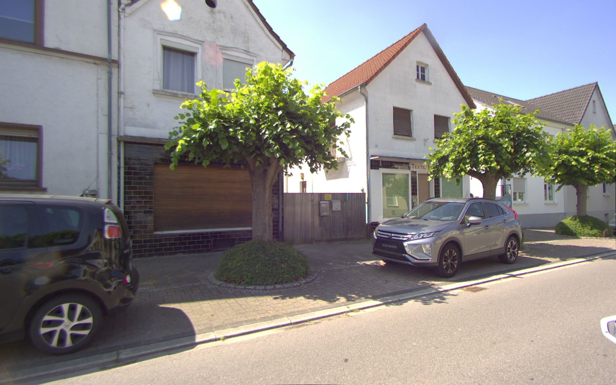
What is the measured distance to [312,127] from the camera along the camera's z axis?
19.0 feet

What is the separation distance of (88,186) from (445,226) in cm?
852

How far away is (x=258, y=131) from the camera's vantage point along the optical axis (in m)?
6.07

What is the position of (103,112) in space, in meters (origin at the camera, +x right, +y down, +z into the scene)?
(-5.29, -2.01, 8.07)

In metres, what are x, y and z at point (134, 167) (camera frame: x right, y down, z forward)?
(-4.71, -0.71, 8.45)

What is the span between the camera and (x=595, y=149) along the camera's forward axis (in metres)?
13.6

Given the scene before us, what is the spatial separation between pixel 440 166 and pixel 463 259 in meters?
4.12

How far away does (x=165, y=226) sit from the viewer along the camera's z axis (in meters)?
8.97

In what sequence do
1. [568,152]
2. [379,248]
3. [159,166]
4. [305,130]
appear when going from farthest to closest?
[568,152]
[159,166]
[379,248]
[305,130]

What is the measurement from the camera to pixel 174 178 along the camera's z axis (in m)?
9.10

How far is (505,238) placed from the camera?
8.11 m

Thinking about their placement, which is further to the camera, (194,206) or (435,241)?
(194,206)

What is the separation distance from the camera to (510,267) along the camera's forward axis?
746cm

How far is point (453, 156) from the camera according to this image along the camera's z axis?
10.2 m

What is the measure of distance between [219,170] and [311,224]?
3660 mm

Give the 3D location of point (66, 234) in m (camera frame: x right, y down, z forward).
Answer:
(-2.60, 0.41, 3.37)

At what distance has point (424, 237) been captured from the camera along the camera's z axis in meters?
6.44

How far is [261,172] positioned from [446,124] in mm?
11745

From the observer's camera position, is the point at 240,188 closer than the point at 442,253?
No

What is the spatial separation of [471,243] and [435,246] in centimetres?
125

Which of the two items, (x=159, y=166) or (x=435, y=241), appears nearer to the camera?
(x=435, y=241)

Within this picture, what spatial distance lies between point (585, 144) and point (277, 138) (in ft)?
48.0

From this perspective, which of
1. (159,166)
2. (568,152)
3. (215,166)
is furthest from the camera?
(568,152)
